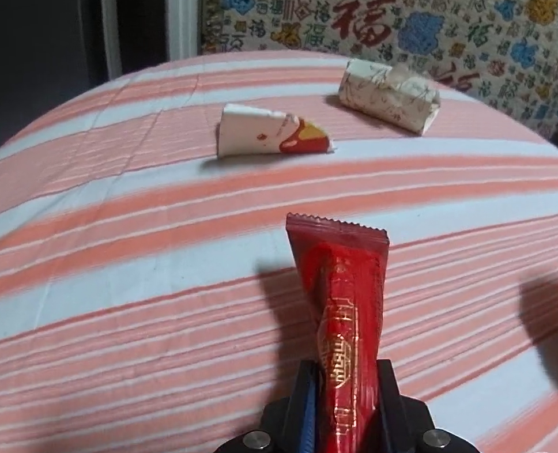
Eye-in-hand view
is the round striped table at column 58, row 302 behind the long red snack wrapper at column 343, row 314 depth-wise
Yes.

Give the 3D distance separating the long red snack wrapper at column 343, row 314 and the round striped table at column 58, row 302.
Roughly 14.4 cm.

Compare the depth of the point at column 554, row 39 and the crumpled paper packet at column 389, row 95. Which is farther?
The point at column 554, row 39.

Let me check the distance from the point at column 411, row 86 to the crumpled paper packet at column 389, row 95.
Roughly 2.0 cm.

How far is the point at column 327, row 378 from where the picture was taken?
Roughly 9.3 cm.

